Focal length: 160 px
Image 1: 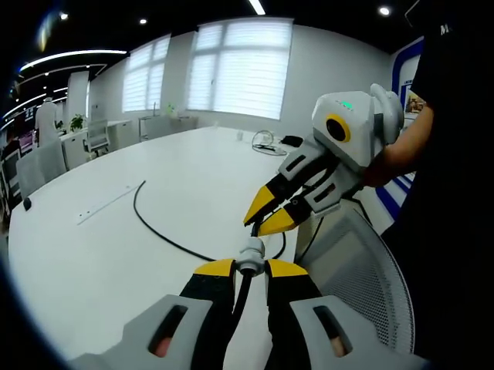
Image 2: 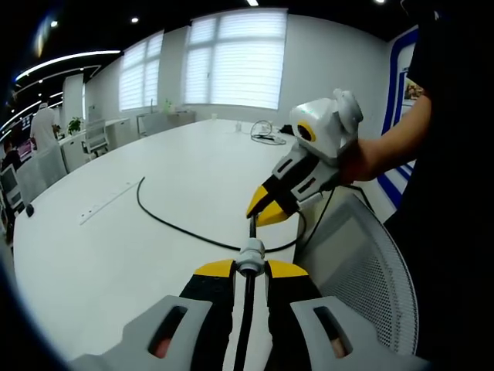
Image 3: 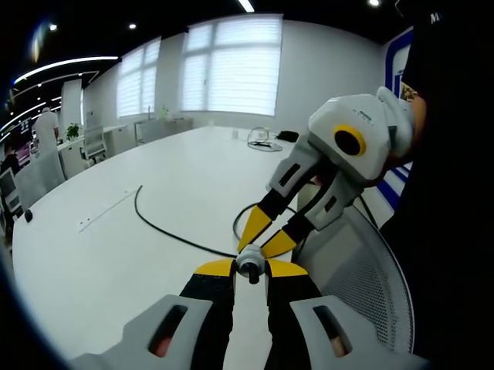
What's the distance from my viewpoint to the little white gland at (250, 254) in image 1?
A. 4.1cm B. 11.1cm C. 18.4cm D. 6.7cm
B.
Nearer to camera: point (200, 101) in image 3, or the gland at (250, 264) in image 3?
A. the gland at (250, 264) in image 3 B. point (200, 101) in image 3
A.
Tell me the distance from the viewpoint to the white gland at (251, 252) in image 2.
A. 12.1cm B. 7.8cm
A.
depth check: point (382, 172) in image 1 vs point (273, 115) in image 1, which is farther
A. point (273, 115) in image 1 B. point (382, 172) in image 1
A.
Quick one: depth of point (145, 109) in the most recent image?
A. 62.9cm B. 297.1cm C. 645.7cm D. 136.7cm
B.
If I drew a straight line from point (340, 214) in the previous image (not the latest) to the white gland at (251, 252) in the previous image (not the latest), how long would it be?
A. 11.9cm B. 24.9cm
B.
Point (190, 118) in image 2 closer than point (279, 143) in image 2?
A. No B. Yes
A.
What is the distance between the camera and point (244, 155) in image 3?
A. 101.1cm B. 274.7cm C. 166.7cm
A.
